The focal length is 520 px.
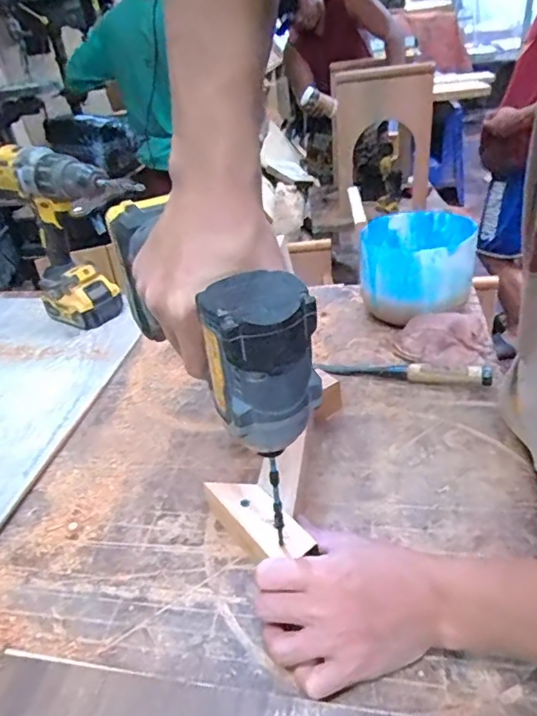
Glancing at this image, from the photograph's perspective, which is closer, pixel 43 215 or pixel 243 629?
pixel 243 629

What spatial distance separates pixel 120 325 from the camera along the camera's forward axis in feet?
2.739

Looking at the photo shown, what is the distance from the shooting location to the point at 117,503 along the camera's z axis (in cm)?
51.4

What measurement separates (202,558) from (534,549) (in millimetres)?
278

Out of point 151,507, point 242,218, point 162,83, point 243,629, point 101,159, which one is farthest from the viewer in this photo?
point 101,159

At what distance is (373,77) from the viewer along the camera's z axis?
8.479 feet

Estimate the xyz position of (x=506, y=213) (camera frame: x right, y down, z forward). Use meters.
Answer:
(0.928, -0.562, 2.044)

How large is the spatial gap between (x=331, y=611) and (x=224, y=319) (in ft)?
0.721

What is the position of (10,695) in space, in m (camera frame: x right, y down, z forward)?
(-0.180, 0.236, 0.357)

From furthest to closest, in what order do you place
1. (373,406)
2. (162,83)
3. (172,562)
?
(162,83) > (373,406) > (172,562)

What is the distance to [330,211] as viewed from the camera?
267.4 cm

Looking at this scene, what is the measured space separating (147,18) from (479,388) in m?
2.378

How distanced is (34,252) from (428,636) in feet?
6.935

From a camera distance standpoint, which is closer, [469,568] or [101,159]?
[469,568]

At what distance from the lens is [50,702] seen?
1.149 feet

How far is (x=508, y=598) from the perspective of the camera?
0.315 m

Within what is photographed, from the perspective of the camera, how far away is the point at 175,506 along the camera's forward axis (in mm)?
503

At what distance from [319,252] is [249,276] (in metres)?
1.898

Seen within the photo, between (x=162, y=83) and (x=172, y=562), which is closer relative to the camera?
(x=172, y=562)

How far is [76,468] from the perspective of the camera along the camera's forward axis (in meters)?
0.564

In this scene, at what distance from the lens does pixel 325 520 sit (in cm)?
46.9

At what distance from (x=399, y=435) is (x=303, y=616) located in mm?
252

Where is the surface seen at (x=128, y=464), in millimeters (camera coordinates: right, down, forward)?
(-151, 116, 559)
